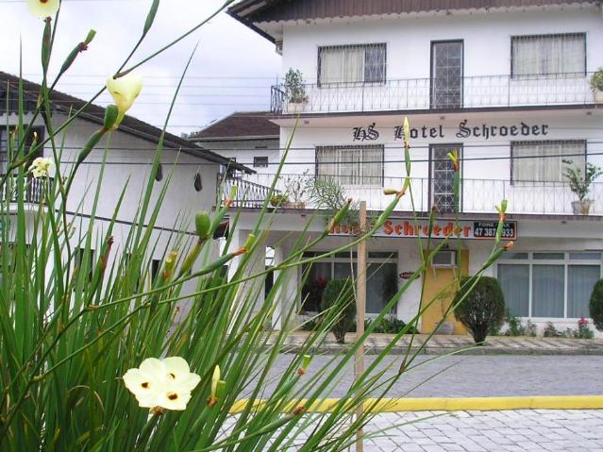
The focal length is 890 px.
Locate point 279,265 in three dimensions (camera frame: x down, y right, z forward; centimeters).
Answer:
(6, -3, 135)

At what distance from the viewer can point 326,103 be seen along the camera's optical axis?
28.2m

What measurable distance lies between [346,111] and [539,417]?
59.7ft

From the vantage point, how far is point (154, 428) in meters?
1.77

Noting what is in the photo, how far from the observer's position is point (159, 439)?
1.62m

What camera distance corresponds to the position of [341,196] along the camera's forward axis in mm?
23733

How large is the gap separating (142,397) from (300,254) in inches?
20.6

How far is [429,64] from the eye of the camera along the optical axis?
27703mm

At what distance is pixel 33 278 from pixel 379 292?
26.1 meters

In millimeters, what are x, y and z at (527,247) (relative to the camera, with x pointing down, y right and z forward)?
(652, 6789, 26817)

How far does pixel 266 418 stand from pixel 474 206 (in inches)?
1010

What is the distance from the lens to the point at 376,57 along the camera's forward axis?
2832 centimetres

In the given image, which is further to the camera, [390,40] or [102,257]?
[390,40]

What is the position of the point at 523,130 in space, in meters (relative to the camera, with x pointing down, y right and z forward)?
(-2.84, 6.62, 26.71)

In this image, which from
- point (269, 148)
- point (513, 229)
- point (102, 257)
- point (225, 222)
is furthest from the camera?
point (269, 148)

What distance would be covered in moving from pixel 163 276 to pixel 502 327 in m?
25.0

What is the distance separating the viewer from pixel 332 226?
1.55m

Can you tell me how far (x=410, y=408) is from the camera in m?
10.5

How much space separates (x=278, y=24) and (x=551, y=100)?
890 cm

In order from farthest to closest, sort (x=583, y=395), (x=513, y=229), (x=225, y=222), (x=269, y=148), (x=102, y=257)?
(x=269, y=148), (x=513, y=229), (x=583, y=395), (x=225, y=222), (x=102, y=257)

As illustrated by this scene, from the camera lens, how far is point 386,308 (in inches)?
69.6

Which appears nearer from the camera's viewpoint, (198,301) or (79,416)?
(79,416)

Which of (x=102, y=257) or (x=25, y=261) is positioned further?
(x=25, y=261)
